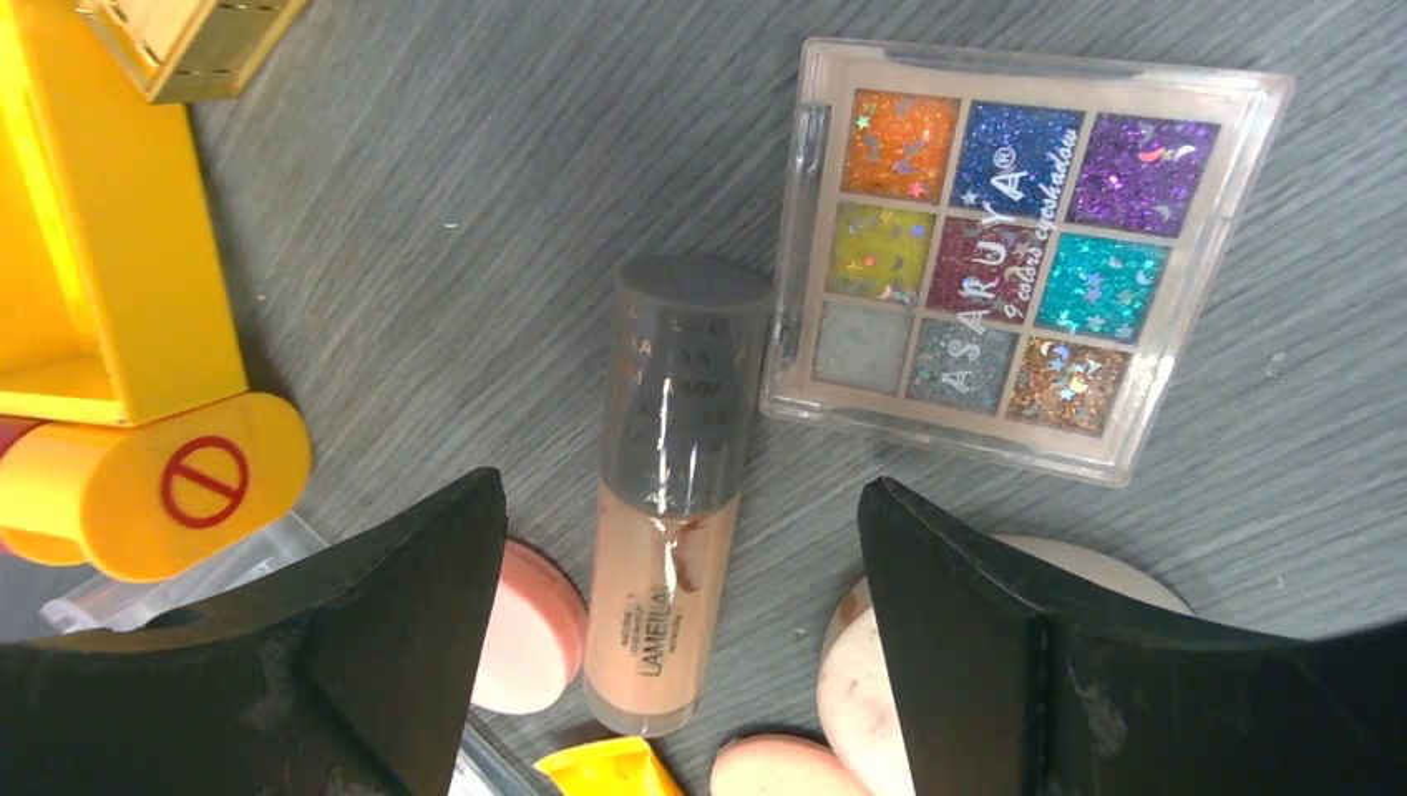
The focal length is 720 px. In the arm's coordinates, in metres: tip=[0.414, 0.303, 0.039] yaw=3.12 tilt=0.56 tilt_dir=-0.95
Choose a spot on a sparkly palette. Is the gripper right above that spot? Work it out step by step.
Sparkly palette: at (1017, 186)
Going straight down, the gripper lands at: (680, 493)
Gap right in the picture ≈ 0.055 m
Gap up in the picture ≈ 0.063 m
Picture right, in the arm's axes = (cos(yaw), sin(yaw)) = (cos(3.12), sin(3.12)) = (-1.000, 0.022)
Picture up, in the arm's axes = (-sin(yaw), cos(yaw)) = (-0.022, -1.000)
Move = gap right × picture right + gap up × picture up = 0.055 × (-1.000, 0.022) + 0.063 × (-0.022, -1.000) = (-0.056, -0.062) m
Target = tip + move = (0.414, 0.303) + (-0.056, -0.062) = (0.358, 0.241) m
Length of the move = √((-0.056)² + (-0.062)²) = 0.084 m
Lined up (within 0.02 m)? 0.084 ≥ 0.02, so no
